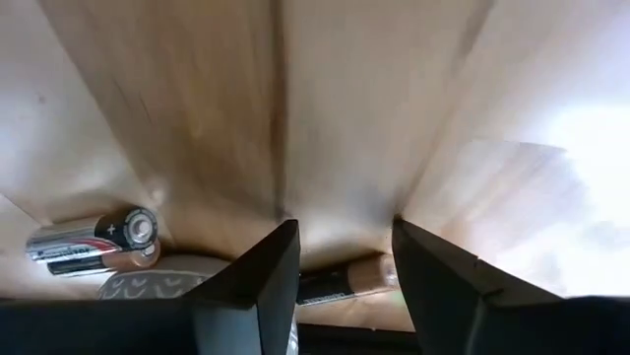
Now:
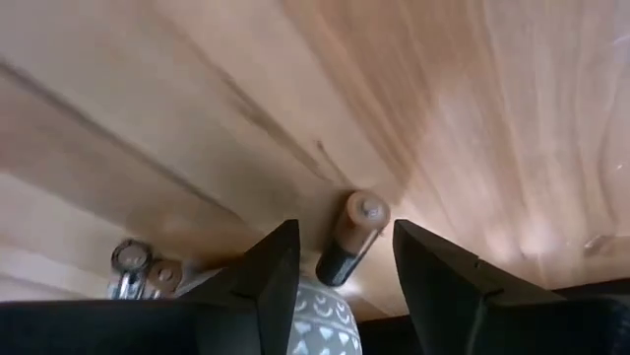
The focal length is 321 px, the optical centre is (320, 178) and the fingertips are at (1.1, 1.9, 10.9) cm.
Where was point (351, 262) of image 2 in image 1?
[340, 299]
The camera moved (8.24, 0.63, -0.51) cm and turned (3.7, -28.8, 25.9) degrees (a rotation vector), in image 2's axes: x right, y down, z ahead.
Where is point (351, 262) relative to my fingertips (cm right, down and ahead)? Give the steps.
Match in image 1: (340, 299)
Lens distortion: small
Corrected for the turn = (340, 299) rotated by (-3.7, 28.8, -25.9) degrees = (598, 285)
Shift in x = 598 - 351 = 247 px
Pixels from centre = 598 - 320 = 278 px
Depth = (focal length * move right - pixels from centre * move ahead) / shift = (321 * 8.24 - 278 * (-0.51)) / 247 = (2645.04 - (-141.78)) / 247 = 2786.82 / 247 = 11.3 cm
Right of the camera = (x - centre x) * depth / focal length = (351 - 320) * 11.3 / 321 = 1.1 cm
Down from the camera = (y - centre y) * depth / focal length = (262 - 178) * 11.3 / 321 = 3.0 cm
Offset = (right, down, depth) - fingertips = (1.1, 3.0, 11.3) - (1.1, 1.9, 10.9) = (0.0, 1.1, 0.4) cm
Is that point where the fingertips would close? maybe
